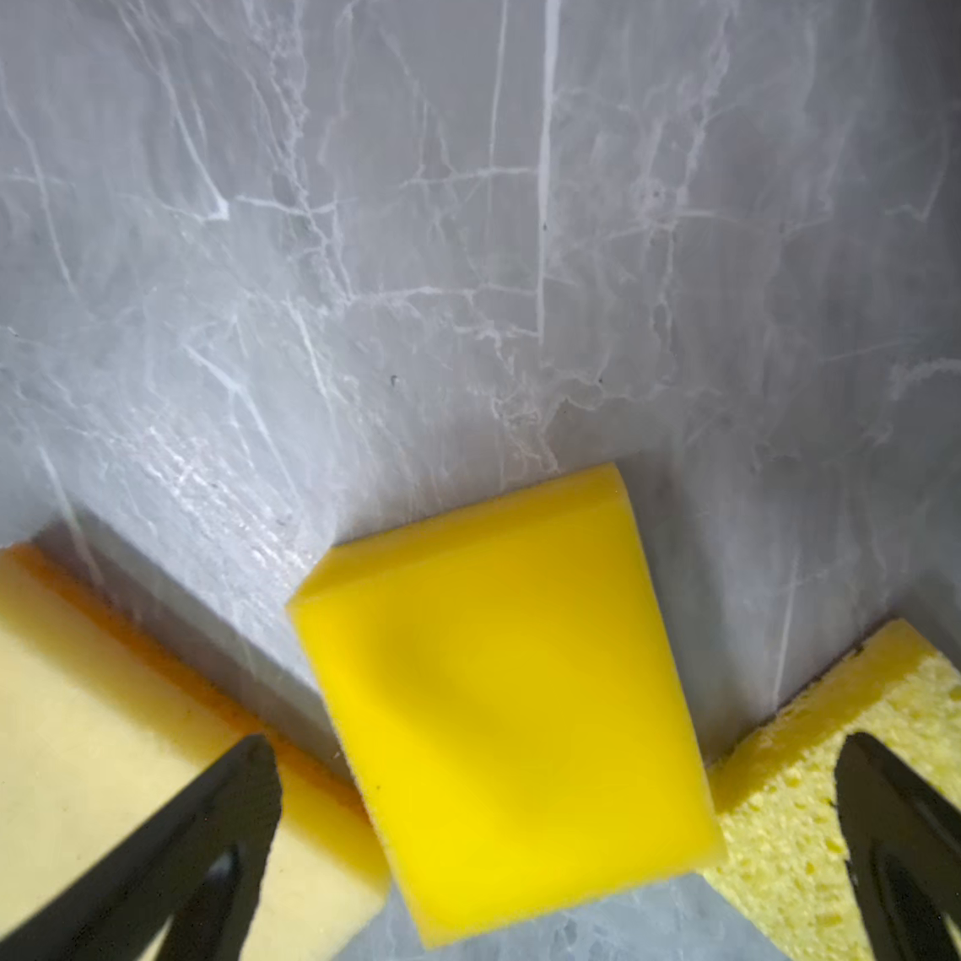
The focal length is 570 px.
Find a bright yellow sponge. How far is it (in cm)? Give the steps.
Pixel: (510, 701)
Edge pixels: (347, 757), (673, 660)
Size in pixels = sqrt((673 - 347)^2 + (757 - 660)^2) = 340 px
Physical size ≈ 7.4 cm
Distance from the camera = focal length * physical size / size in pixels = 570 * 7.4 / 340 = 12.4 cm
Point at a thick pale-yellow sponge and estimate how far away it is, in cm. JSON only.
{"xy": [29, 720], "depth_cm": 12.1}
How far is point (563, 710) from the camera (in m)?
0.12
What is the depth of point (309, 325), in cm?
12.6
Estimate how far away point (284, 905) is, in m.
0.14
